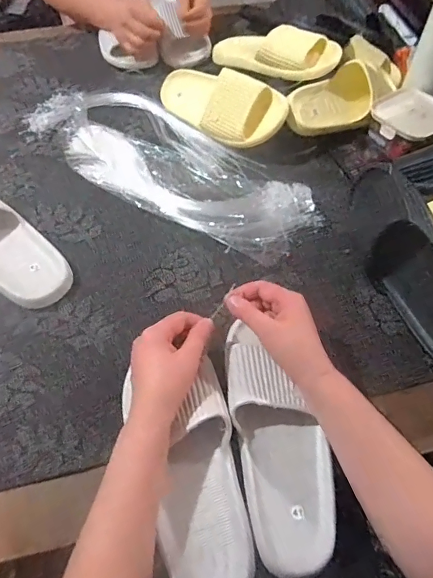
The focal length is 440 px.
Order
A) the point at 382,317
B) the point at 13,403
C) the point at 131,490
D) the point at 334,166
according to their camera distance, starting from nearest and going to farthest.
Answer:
1. the point at 131,490
2. the point at 13,403
3. the point at 382,317
4. the point at 334,166

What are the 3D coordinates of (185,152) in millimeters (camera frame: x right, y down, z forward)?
(-52, -229, 724)

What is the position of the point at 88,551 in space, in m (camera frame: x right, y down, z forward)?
(-0.107, 0.217, 0.384)

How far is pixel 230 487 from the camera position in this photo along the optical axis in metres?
0.455

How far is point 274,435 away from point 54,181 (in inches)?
19.92

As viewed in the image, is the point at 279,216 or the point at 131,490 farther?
the point at 279,216

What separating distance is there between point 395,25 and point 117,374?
38.15 inches

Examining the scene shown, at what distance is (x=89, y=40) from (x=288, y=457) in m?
0.880

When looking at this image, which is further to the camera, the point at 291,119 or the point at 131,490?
the point at 291,119

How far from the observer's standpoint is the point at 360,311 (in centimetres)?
58.6

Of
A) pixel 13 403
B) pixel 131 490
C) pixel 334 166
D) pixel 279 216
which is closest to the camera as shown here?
pixel 131 490

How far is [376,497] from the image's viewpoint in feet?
1.429

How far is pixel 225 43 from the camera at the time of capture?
0.787 meters

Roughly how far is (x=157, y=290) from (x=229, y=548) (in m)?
0.310

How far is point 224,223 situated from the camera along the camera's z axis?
0.639 meters

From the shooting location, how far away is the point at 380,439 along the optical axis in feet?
1.446

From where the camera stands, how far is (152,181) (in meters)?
0.688

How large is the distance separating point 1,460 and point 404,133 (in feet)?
2.270

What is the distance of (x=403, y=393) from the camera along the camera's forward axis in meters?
0.530

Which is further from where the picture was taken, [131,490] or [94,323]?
[94,323]

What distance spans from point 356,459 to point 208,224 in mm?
359

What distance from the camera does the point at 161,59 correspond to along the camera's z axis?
84.7 centimetres

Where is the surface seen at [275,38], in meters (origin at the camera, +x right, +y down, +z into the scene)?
(0.102, -0.430, 0.732)
